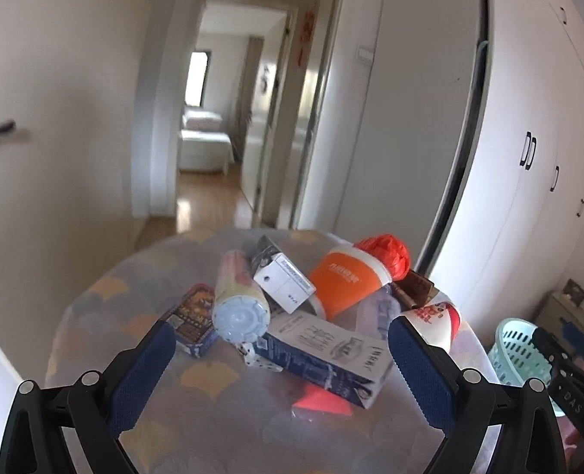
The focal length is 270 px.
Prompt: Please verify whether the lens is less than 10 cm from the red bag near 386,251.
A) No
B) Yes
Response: A) No

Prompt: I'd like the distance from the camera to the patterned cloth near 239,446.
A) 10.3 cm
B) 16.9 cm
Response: B) 16.9 cm

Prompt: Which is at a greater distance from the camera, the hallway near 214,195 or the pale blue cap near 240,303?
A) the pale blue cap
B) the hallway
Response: B) the hallway

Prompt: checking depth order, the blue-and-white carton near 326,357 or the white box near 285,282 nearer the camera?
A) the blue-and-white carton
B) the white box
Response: A) the blue-and-white carton

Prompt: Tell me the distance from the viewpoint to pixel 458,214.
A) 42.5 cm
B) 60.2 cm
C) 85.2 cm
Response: B) 60.2 cm

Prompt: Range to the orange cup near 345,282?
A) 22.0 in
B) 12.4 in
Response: B) 12.4 in

